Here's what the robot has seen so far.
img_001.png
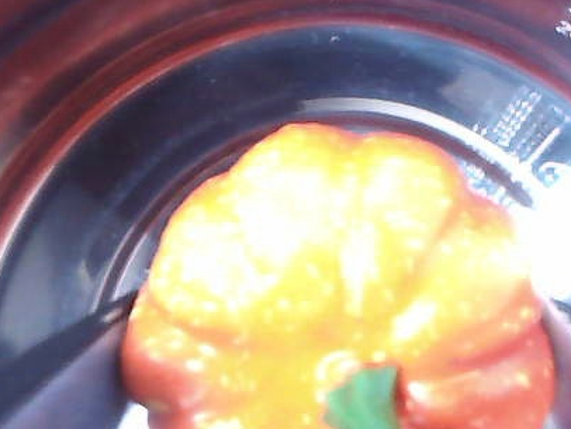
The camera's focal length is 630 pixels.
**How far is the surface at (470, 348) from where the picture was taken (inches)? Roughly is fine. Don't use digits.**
four inches

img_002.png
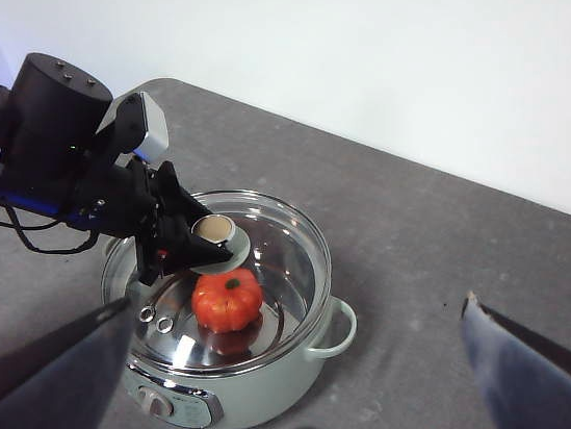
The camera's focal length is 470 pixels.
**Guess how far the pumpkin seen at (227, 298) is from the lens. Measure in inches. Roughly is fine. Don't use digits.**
twenty-one inches

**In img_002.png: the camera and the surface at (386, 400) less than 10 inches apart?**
no

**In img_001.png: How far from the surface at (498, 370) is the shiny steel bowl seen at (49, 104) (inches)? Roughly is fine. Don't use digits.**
five inches

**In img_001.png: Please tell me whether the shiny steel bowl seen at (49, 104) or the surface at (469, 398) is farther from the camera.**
the shiny steel bowl seen at (49, 104)

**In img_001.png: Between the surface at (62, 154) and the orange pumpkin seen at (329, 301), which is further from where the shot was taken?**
the surface at (62, 154)

